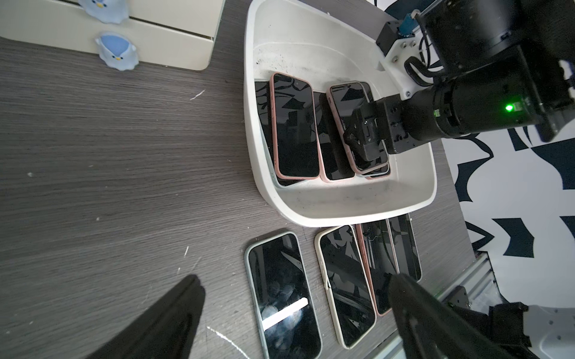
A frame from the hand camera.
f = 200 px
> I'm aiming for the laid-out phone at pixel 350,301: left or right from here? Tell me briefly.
Right, as far as I can tell.
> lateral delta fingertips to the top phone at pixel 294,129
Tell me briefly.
0.3 centimetres to the right, approximately.
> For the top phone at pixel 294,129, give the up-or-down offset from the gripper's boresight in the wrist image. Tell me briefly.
Roughly 1.0 centimetres up.
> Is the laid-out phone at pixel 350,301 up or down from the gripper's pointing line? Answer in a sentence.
It's down.
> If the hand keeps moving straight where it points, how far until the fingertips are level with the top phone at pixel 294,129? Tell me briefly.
About 22.6 centimetres.
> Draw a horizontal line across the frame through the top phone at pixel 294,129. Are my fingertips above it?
No.
